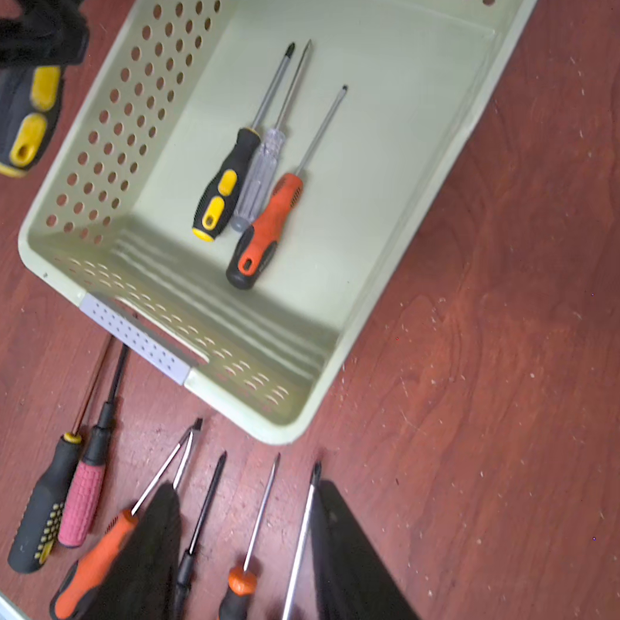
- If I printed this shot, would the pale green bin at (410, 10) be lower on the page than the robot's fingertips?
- No.
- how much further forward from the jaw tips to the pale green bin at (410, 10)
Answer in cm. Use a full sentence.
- Measured along the approach axis, the fingertips are short of the pale green bin at (410, 10) by 27.8 cm.
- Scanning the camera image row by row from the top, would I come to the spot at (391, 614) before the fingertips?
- No.
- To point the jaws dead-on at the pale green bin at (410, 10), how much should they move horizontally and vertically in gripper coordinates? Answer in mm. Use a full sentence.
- In the tool frame, pointing the fingers straight at the pale green bin at (410, 10) calls for a shift of 112 mm right and 125 mm up.
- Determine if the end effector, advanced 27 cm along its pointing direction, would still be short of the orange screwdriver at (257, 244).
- no
